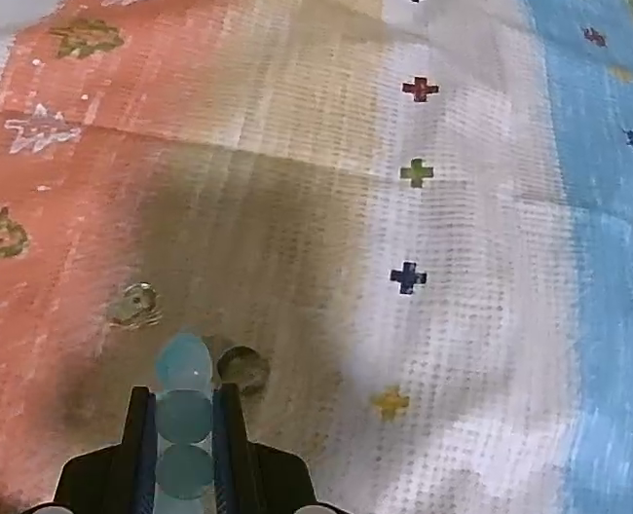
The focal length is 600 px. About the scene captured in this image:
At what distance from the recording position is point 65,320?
231mm

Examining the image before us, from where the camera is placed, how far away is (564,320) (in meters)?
0.26

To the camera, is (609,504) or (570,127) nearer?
(609,504)

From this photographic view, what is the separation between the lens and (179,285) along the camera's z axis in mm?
247

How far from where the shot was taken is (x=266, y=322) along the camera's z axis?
24.4cm

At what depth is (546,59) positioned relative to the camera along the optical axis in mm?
348

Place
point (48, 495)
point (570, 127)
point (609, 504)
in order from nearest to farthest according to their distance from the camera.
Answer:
point (48, 495), point (609, 504), point (570, 127)

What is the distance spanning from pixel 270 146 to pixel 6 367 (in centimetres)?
16.1

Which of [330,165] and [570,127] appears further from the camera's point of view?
[570,127]

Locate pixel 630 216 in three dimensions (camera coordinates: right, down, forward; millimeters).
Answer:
(173, -22, 294)

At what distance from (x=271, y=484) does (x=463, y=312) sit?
0.18 metres

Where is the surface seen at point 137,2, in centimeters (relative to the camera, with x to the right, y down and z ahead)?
(-10.7, -16.2, 34.1)

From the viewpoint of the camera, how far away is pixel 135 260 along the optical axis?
0.25 m

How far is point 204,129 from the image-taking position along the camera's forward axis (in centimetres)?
29.1

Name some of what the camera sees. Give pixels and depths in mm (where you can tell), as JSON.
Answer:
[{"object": "pale blue bead bracelet", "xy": [183, 443]}, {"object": "striped cloth", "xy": [488, 234], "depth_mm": 276}]

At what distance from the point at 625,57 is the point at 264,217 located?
306 mm

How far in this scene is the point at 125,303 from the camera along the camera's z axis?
239mm

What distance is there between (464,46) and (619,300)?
0.581ft
